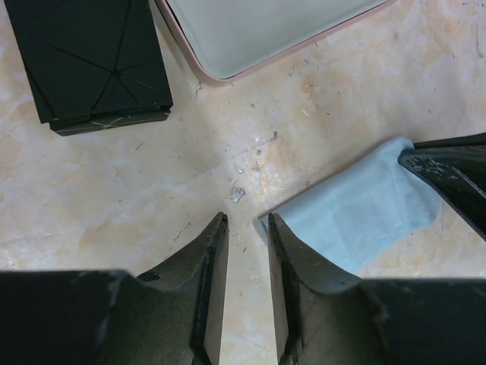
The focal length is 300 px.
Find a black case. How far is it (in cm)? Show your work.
Position in the image: (92, 56)
Edges: (25, 69), (158, 48)
Size in the image = √((158 - 25)² + (69 - 48)²) = 135 px
True size ≈ 5.1 cm
Depth = focal length · true size / size in the image = 300 · 5.1 / 135 = 11.3 cm
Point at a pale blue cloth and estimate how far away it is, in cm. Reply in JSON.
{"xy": [358, 212], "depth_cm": 20.3}
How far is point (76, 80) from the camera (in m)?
0.115
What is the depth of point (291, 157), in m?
0.189
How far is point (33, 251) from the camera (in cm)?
14.6
